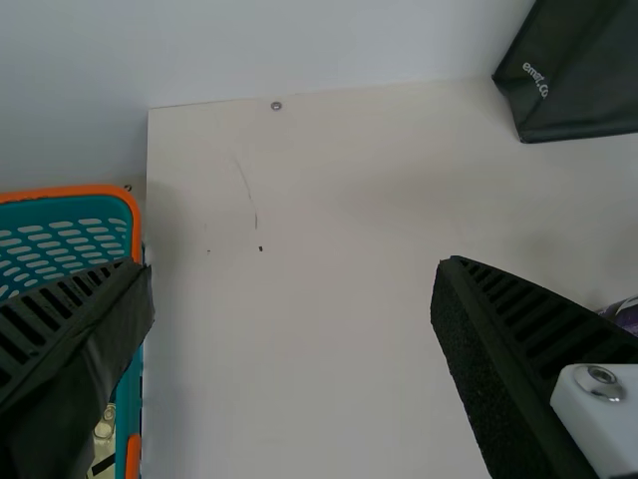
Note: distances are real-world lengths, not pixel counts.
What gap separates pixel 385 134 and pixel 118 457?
1.453 ft

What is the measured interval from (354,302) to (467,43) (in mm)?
370

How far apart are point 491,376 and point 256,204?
0.40 meters

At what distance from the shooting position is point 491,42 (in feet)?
1.67

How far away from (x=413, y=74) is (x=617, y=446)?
1.812 ft

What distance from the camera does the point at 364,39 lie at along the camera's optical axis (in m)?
0.47

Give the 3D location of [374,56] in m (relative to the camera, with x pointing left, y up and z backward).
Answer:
(-0.071, 0.228, -0.500)

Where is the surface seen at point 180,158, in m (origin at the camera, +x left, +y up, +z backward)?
(0.173, 0.094, -0.485)

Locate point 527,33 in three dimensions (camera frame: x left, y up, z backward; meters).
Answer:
(-0.261, 0.250, -0.481)

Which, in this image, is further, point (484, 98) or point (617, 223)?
point (484, 98)

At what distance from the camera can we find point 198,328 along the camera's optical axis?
1.309 feet

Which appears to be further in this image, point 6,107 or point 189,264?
point 6,107

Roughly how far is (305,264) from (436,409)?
19.5 centimetres

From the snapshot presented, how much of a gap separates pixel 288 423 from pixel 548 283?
0.32 metres

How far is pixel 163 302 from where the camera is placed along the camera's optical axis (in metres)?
0.41

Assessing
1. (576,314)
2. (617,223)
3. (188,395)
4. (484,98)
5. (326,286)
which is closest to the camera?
(576,314)

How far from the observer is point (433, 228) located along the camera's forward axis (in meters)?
0.46

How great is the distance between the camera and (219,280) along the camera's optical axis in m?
0.42

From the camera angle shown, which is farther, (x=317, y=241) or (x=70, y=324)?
(x=317, y=241)

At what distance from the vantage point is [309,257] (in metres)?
0.43

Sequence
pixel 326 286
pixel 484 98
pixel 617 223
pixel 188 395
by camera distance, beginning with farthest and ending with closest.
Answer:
pixel 484 98 > pixel 617 223 > pixel 326 286 > pixel 188 395

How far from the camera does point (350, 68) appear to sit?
0.51 metres

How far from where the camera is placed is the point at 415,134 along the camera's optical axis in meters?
0.51
